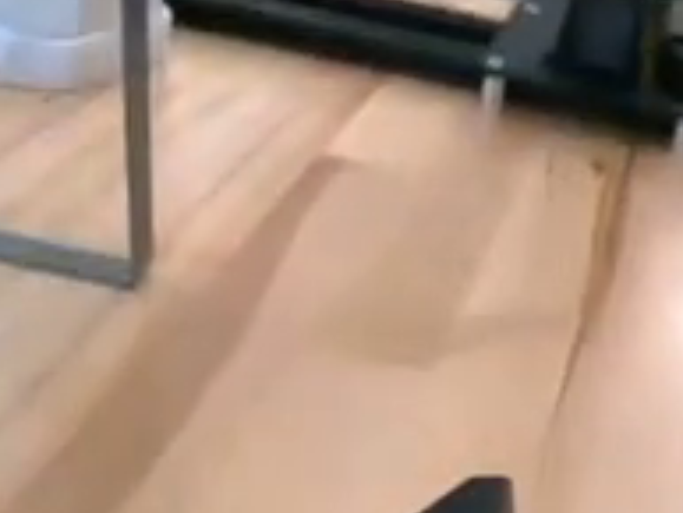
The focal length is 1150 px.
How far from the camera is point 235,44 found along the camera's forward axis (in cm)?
66.2

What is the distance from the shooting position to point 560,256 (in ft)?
1.604

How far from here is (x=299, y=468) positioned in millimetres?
359

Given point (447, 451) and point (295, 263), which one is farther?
point (295, 263)

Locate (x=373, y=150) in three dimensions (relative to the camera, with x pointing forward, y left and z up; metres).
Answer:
(0.561, -0.018, 0.050)

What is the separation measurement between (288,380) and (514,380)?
0.260 feet

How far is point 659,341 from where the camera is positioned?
1.426 feet

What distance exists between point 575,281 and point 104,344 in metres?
0.186

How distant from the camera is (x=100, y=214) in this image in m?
0.488

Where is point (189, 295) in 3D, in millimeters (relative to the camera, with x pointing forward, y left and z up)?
(440, 53, -15)

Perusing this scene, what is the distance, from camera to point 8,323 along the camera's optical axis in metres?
0.417

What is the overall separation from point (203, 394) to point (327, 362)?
0.147 feet

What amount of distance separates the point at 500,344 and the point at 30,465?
0.165 metres

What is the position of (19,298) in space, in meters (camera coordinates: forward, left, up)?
(0.431, 0.108, -0.016)

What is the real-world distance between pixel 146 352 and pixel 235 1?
31.9cm

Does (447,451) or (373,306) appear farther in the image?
(373,306)

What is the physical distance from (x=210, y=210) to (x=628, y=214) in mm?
188

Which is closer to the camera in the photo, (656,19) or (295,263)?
(656,19)

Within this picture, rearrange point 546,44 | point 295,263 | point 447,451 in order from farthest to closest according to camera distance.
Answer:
point 546,44 > point 295,263 > point 447,451

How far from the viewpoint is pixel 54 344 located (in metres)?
0.409

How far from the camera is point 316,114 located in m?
0.592

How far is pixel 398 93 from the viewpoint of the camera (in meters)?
0.626

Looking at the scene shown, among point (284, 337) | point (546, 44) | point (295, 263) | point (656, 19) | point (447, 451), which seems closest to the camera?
point (656, 19)
